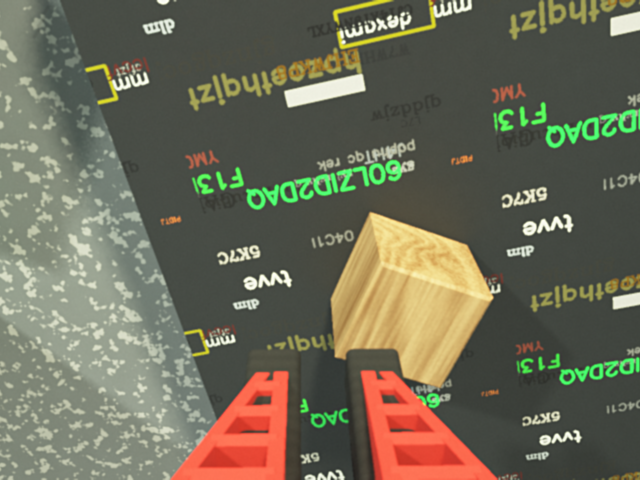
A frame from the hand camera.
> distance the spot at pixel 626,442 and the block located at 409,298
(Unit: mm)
Straight line: 107mm.
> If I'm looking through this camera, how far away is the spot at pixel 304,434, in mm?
It's 196mm away.
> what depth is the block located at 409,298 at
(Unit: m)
0.143m.
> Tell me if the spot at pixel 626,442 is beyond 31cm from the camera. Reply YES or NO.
NO.
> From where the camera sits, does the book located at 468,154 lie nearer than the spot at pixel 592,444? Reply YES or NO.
YES.
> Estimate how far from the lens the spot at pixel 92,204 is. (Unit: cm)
I'd say 19.0cm.
